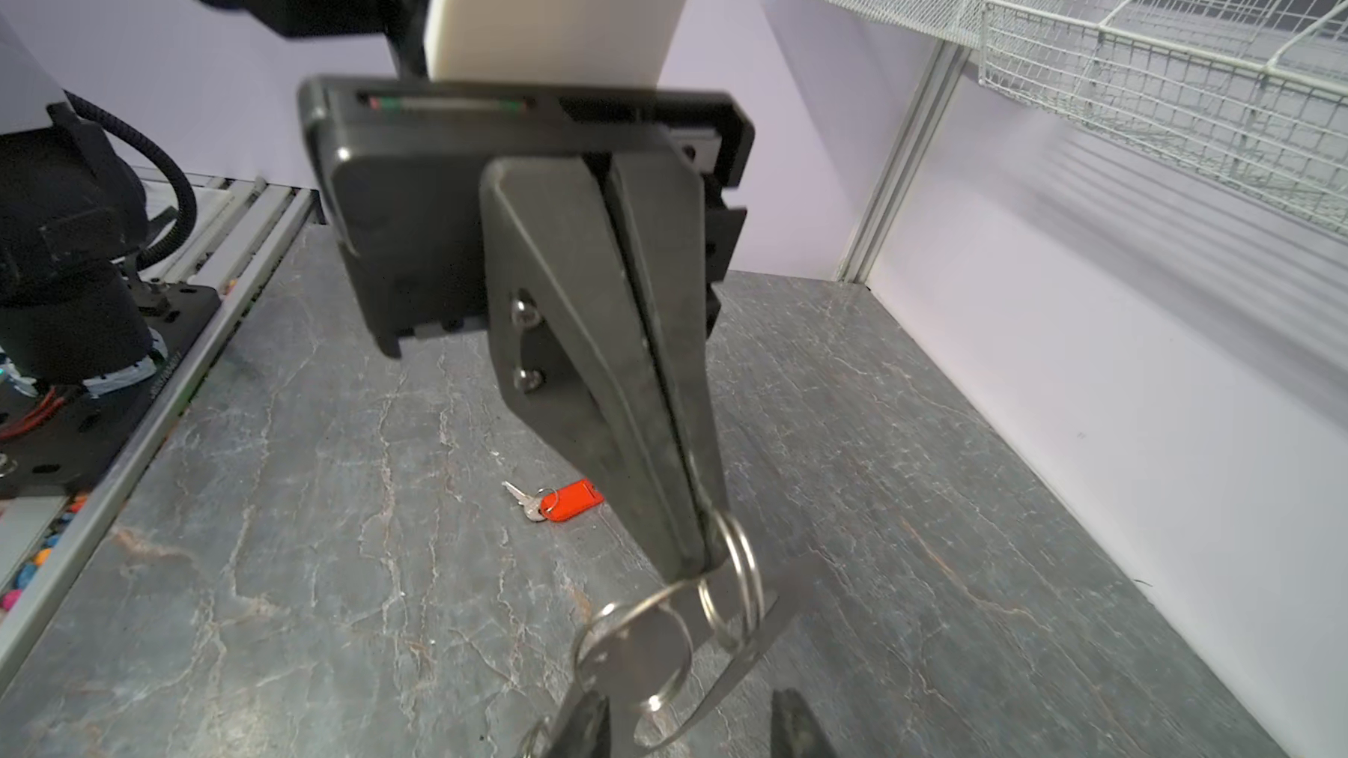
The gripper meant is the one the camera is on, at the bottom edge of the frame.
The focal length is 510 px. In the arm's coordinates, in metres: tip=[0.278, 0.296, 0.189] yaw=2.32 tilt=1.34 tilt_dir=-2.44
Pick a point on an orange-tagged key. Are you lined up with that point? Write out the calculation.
Orange-tagged key: at (564, 503)
Where the gripper would land if lowered vertically: below the image
Gap right in the image ~ -0.045 m
Gap up in the image ~ 0.194 m
Image right, in the arm's axes = (cos(yaw), sin(yaw)) = (cos(2.32), sin(2.32)) = (-0.681, 0.732)
Image up, in the arm's axes = (-sin(yaw), cos(yaw)) = (-0.732, -0.681)
Move = gap right * image right + gap up * image up = -0.045 * (-0.681, 0.732) + 0.194 * (-0.732, -0.681) = (-0.111, -0.165) m
Target = tip + move = (0.278, 0.296) + (-0.111, -0.165) = (0.167, 0.131) m
Length of the move = sqrt((-0.111)**2 + (-0.165)**2) = 0.199 m
Lined up (within 0.02 m)? 0.199 >= 0.02, so no
